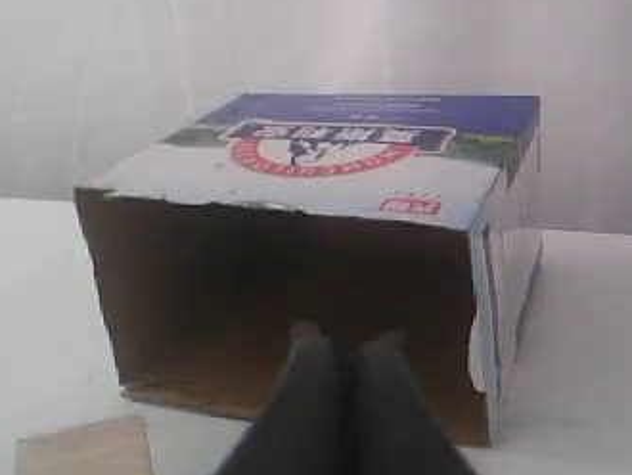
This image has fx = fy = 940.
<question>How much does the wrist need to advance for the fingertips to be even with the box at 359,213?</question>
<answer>35.4 cm</answer>
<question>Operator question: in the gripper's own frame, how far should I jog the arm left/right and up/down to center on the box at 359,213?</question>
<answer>right 1.2 cm, down 12.7 cm</answer>
